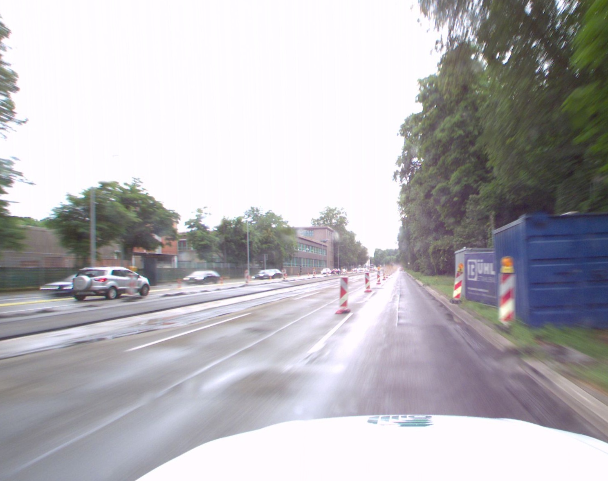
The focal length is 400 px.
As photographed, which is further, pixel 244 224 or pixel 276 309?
pixel 244 224

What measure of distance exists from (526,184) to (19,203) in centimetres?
2947

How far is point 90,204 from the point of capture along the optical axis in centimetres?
3885

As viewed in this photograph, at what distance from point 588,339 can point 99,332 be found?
11.2 meters

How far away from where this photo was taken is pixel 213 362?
23.1ft

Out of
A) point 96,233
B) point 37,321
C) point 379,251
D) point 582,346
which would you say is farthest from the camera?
point 96,233

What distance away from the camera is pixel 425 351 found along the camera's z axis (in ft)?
21.9

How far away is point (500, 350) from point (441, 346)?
1671 mm

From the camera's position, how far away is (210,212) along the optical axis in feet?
215

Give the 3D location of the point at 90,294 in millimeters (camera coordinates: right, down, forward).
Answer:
(-9438, 2566, 20930)

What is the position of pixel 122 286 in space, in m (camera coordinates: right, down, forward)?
(-8.77, 2.38, 22.65)

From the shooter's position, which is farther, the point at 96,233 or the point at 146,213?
the point at 146,213

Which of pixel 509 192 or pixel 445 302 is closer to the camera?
pixel 445 302

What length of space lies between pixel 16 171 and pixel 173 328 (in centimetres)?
2556

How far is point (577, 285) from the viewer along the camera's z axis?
7100mm

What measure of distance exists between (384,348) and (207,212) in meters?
60.3

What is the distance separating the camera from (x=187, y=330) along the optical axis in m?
10.5

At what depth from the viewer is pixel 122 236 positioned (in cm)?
4641

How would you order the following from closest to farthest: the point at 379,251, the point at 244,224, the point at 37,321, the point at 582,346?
the point at 582,346, the point at 37,321, the point at 379,251, the point at 244,224

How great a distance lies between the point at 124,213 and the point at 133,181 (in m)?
9.04

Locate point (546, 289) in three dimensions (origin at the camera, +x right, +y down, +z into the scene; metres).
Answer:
(4.96, 0.98, 7.25)

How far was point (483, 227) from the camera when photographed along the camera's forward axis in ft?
67.9

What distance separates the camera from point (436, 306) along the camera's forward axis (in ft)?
46.3
